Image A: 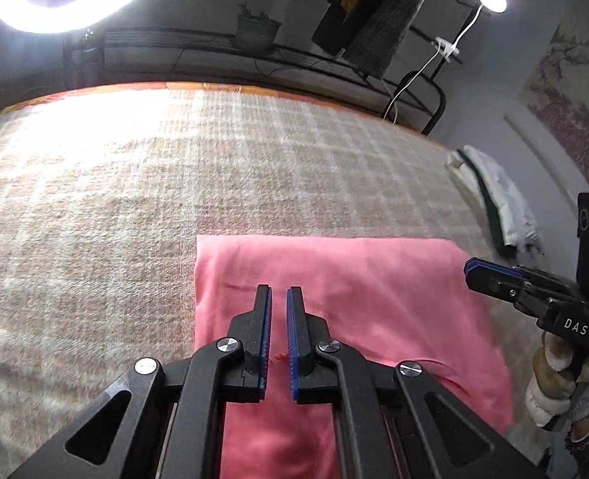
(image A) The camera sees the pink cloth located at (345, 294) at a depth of 16.4 cm.
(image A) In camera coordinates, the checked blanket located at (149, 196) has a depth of 17.8 cm.
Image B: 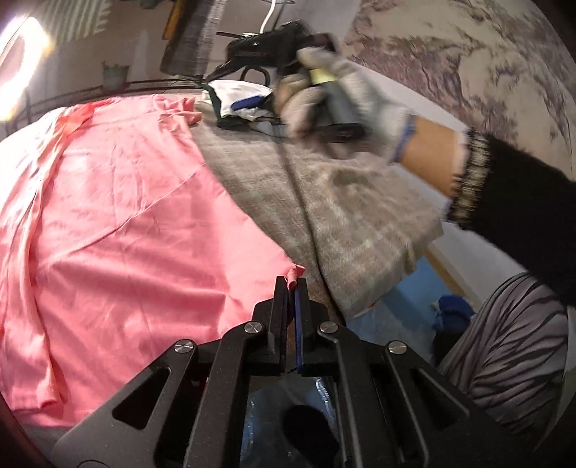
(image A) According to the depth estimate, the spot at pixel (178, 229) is 17.2 cm from the camera.
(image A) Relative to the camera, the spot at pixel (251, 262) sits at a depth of 15.9 cm.
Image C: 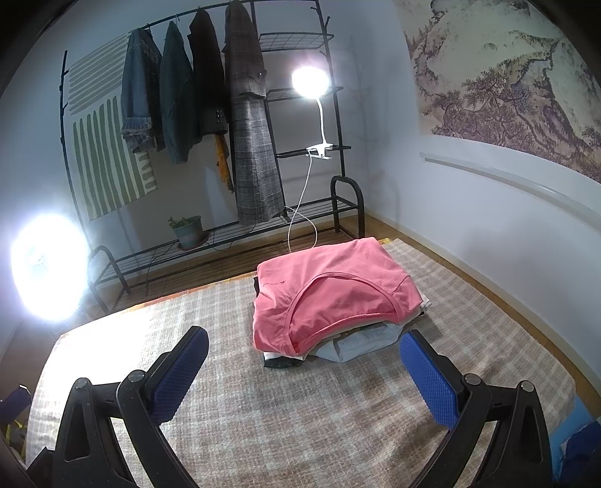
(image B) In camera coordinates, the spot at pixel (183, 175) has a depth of 22.7 cm.
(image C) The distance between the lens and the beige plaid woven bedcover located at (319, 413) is 25.1 cm.
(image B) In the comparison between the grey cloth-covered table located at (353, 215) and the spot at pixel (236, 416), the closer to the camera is the spot at pixel (236, 416).
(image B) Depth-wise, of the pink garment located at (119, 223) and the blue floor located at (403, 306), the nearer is the pink garment.
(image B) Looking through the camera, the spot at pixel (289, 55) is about 20.1 cm away.
